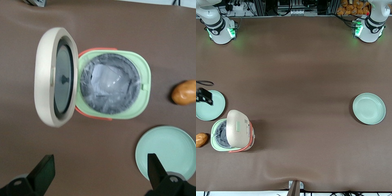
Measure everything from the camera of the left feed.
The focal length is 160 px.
### How far does the dark inner pot at column 108, row 88 lie from the point of view of this shot? Give it in mm. Answer in JSON.
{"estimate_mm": 354}

### What's nearer the camera in this picture, point column 154, row 94 or point column 24, row 64? Answer in JSON.
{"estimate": "point column 154, row 94"}

### How far does point column 73, row 144 lie from the point of view of this shot? Give it in mm. Answer in JSON.
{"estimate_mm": 572}

